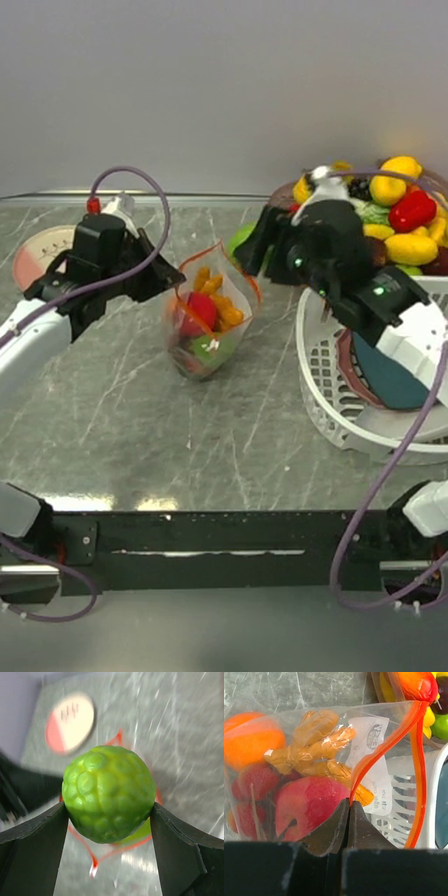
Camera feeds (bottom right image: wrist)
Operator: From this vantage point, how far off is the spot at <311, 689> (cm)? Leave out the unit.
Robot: 37.0
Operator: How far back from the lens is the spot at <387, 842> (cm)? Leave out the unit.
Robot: 7.8
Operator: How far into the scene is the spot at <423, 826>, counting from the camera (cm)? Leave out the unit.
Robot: 32.1
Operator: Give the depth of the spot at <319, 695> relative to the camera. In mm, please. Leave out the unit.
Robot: 379
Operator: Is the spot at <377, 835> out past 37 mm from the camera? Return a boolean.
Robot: true
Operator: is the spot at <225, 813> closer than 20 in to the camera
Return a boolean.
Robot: true
